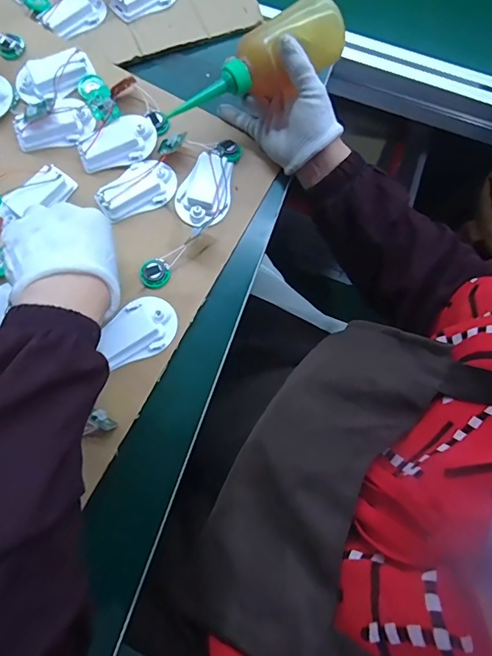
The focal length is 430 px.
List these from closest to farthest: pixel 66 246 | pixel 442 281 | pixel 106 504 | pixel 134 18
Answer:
pixel 66 246
pixel 106 504
pixel 442 281
pixel 134 18

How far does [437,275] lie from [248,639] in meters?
0.319

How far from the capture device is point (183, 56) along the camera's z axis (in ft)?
1.496

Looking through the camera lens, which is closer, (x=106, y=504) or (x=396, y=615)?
(x=396, y=615)

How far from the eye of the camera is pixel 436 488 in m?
0.222

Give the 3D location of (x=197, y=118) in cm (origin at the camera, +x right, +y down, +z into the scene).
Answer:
(-5.2, -22.5, 43.7)

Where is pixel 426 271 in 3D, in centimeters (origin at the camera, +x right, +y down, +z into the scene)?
(17.0, -5.5, 40.0)

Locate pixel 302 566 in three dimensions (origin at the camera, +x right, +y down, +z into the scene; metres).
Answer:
(0.029, 0.120, 0.236)

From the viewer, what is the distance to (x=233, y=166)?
0.427 metres

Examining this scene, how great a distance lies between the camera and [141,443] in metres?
0.377

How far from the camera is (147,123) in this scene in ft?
1.377

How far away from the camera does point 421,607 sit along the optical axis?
182 mm

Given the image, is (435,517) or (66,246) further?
(66,246)

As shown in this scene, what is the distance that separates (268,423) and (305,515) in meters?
0.067

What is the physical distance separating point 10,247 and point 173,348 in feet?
0.507

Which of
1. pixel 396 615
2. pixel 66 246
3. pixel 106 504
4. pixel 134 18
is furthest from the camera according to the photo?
pixel 134 18

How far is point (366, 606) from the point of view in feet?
0.674

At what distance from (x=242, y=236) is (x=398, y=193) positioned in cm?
15.7

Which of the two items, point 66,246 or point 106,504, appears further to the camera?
point 106,504

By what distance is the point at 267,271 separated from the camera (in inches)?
24.18

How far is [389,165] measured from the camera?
970 mm

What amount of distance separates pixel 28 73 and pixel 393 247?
1.330 feet

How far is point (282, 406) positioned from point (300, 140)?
0.251 metres
